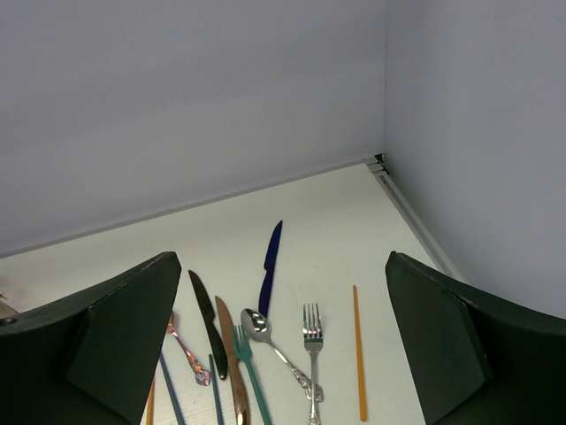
How must the silver fork near 311,314 translate in the camera frame (left/right, up/down, forward/back) to arrive where the blue fork near 242,349 is?
left by 98 mm; down by 42 mm; back by 22 mm
In the picture, is the orange chopstick near 356,310 further left or further right than the blue fork near 242,349?
right
Could you check if the orange chopstick near 356,310 is to the left or right of the iridescent spoon near 201,374 in this image?
right
Up or down in the image: which way must the orange chopstick near 356,310 move to reach the iridescent spoon near 201,374?
down
Does the gripper overshoot the orange chopstick near 356,310 with its fingertips when it advances 300 mm in its pointing direction?
yep
